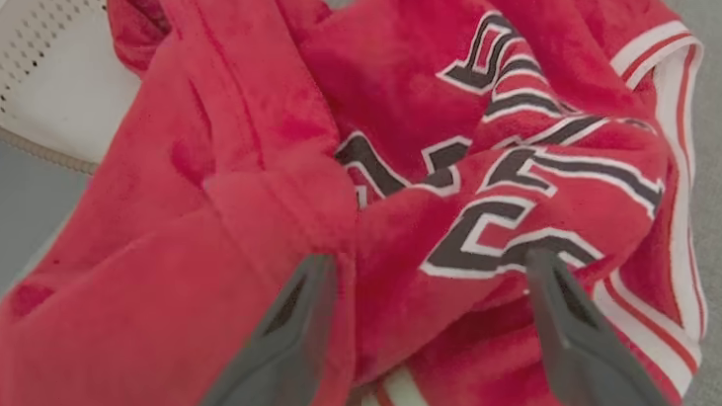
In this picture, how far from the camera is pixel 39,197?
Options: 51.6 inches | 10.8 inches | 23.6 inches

23.6 inches

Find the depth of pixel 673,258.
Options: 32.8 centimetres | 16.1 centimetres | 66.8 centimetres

16.1 centimetres

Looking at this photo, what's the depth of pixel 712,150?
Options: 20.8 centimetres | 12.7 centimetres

20.8 centimetres

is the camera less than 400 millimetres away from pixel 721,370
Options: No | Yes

Yes

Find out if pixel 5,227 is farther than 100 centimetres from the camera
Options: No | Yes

No

